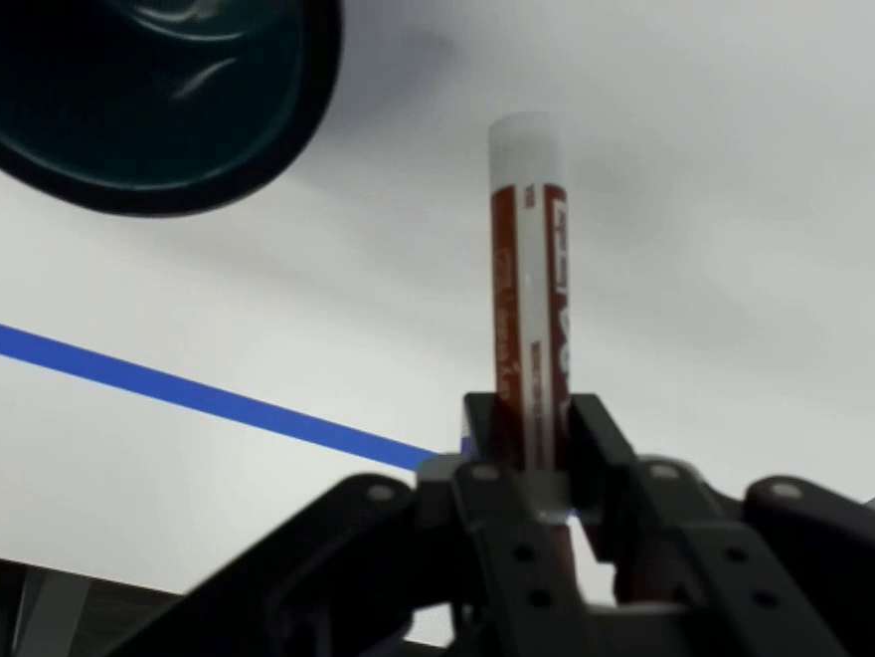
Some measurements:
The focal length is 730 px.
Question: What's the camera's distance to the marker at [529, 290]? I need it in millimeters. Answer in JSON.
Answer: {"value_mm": 165}

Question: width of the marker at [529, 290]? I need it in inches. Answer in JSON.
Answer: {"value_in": 0.7}

